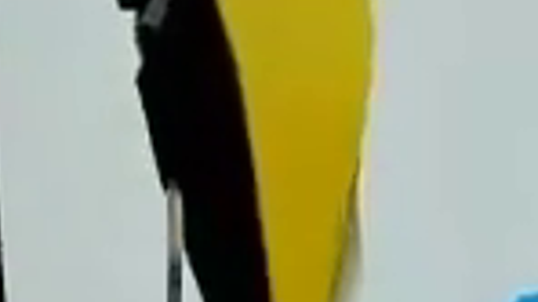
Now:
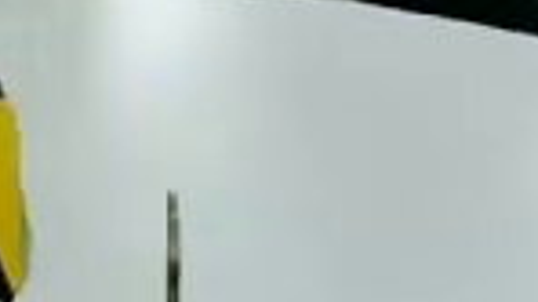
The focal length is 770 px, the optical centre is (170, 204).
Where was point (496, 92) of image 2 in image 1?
out of view
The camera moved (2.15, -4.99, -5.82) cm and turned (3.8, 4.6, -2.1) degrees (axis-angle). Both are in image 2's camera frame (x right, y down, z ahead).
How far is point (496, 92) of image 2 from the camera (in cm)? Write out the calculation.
Match in image 1: out of view, so can't triangulate
Estimated depth ~ 67.8 cm
